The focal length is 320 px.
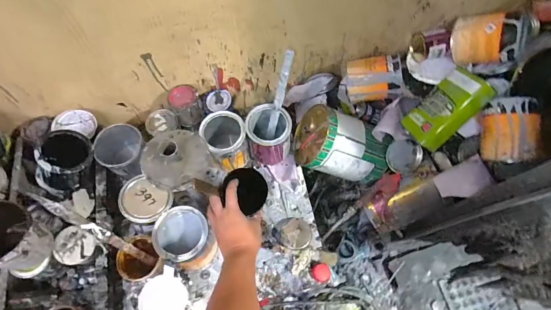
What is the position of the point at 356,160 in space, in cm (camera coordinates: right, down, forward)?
(20.1, 1.4, 78.1)

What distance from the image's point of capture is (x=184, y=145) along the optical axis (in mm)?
546

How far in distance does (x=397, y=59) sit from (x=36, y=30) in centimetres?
74.9

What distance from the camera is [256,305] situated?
1.464ft

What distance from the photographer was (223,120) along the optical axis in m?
0.780

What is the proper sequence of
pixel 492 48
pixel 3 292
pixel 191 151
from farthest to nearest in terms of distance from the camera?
pixel 492 48, pixel 3 292, pixel 191 151

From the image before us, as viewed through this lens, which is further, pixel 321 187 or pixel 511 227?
pixel 321 187

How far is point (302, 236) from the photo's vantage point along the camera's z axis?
75.7cm

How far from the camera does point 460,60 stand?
76.1 cm

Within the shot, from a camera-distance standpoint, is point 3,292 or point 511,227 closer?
point 511,227

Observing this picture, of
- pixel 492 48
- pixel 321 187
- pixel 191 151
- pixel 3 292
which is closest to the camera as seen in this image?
pixel 191 151

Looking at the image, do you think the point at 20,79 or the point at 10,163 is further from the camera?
the point at 10,163

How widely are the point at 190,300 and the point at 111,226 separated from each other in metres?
0.248

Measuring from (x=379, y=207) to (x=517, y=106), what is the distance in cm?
37.8

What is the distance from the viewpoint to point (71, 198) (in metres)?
0.707

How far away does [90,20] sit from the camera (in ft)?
1.891

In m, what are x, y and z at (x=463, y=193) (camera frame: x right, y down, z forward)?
(0.422, 0.086, 0.713)

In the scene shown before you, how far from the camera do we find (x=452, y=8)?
2.522ft

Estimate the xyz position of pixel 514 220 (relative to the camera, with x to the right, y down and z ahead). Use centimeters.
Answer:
(41.6, 11.3, 55.1)

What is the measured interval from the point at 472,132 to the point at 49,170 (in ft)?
3.082

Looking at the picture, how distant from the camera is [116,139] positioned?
29.55 inches

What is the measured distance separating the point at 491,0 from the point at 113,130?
0.965m

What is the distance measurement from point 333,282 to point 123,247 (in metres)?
0.779
